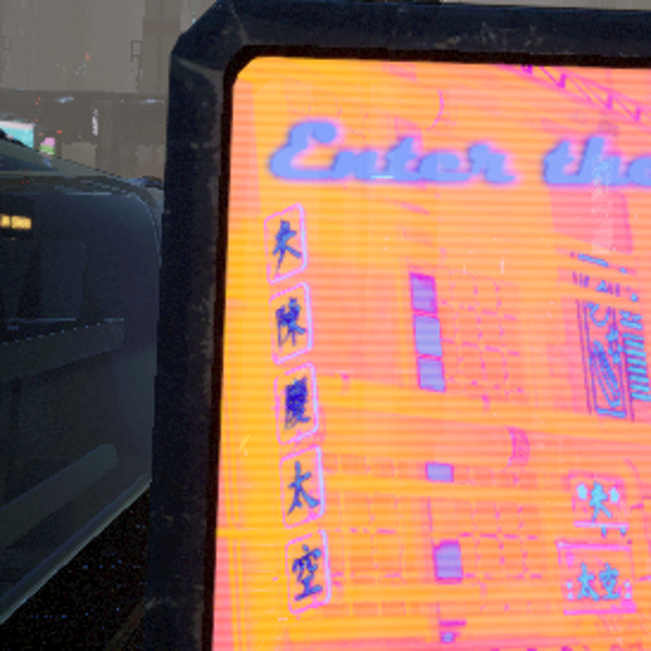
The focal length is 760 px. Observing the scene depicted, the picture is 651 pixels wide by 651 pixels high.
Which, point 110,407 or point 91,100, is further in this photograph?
point 91,100

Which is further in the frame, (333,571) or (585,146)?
(585,146)

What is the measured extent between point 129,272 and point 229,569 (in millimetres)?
5914

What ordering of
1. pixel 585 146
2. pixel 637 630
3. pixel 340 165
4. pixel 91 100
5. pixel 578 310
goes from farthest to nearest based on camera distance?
pixel 578 310 > pixel 91 100 > pixel 585 146 > pixel 340 165 > pixel 637 630

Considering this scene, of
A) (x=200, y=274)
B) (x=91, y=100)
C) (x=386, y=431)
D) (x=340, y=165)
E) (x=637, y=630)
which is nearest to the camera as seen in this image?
(x=200, y=274)

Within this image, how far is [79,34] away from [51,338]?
79.3 meters

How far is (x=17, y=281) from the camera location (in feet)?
27.0

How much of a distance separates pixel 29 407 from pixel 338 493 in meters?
3.16

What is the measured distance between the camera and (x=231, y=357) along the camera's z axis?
265 cm

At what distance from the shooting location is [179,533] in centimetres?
226

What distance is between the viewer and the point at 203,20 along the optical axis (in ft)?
7.04

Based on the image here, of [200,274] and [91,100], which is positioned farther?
[91,100]

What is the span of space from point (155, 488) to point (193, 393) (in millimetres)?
268

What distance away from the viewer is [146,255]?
8.10 m

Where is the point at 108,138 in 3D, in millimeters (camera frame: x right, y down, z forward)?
(-10302, -9310, 38153)

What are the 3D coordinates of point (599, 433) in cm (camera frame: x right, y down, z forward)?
(691, 264, 1880)

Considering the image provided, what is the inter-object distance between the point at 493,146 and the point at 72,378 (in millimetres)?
32033

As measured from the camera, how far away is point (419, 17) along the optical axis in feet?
6.85

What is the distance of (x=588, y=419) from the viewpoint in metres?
20.6

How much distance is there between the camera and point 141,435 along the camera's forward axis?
825cm

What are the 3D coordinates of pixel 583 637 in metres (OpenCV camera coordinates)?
(2.79, 3.26, 8.39)

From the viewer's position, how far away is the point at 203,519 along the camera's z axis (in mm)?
2255

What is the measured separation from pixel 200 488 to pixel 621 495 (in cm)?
1321
